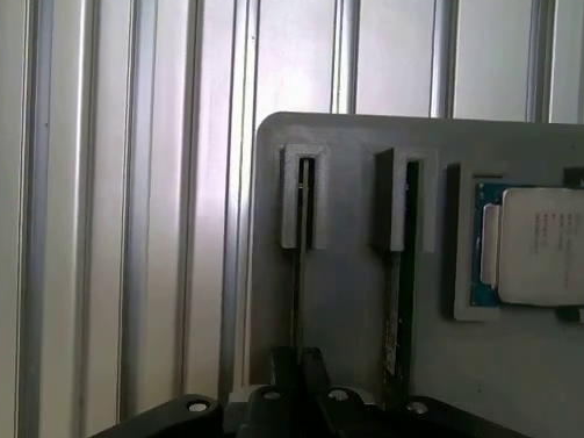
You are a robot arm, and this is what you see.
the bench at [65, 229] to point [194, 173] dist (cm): 5.4
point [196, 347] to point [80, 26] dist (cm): 13.3
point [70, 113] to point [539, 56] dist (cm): 19.0
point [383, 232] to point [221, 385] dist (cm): 8.7
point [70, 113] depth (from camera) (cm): 17.1
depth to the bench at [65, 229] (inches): 6.7
